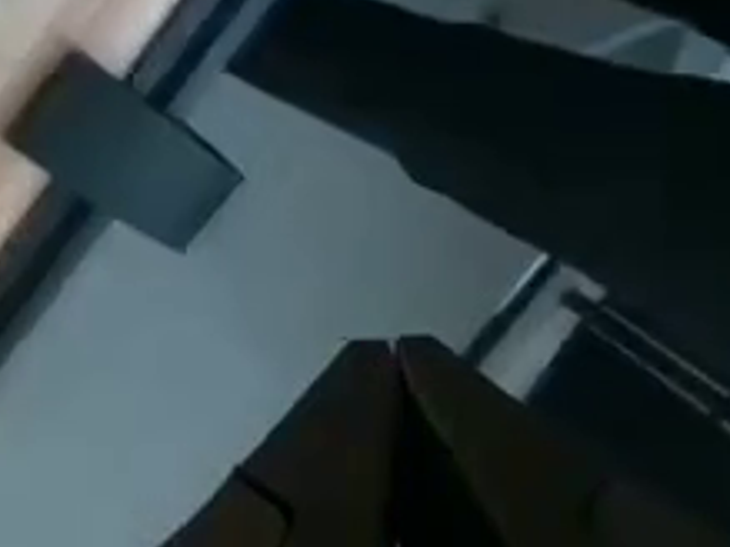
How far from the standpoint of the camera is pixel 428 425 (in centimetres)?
8.6

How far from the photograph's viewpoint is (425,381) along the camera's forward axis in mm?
95

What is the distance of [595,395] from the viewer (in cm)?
186.3

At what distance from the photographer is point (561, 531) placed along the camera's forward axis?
6.9 centimetres

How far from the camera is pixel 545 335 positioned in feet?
6.044

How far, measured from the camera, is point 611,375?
6.047 ft

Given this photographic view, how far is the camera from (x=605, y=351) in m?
1.853

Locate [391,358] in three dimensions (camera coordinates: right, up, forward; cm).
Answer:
(0.2, -0.8, 10.2)

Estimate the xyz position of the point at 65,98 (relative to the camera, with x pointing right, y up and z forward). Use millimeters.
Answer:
(-63, 37, 223)

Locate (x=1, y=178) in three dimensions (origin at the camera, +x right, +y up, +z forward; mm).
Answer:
(-79, 21, 231)

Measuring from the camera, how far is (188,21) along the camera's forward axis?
0.238m

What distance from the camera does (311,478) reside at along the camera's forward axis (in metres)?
0.075

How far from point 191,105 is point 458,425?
179 mm
